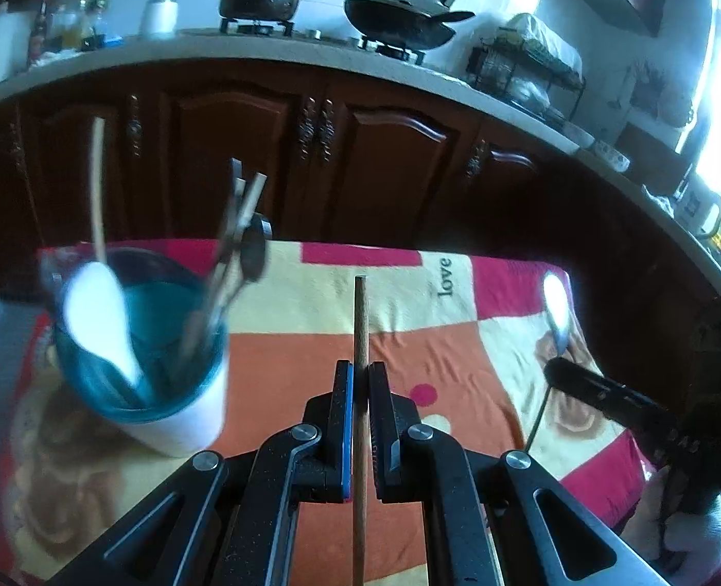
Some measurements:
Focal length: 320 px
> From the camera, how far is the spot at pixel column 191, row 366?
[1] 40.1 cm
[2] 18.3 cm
[2]
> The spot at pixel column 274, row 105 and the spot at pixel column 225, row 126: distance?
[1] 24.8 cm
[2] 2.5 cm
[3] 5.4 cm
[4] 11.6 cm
[4]
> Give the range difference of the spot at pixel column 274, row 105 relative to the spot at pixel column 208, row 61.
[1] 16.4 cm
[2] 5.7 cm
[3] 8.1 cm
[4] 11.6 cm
[4]
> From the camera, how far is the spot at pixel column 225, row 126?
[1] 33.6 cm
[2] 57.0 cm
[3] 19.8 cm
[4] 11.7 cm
[2]
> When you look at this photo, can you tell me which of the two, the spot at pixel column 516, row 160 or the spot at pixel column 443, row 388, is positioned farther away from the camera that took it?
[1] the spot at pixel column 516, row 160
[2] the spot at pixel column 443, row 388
[1]
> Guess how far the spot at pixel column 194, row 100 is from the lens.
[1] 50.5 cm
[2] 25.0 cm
[1]
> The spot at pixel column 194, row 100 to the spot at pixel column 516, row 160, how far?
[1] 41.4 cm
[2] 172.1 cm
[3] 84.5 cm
[3]
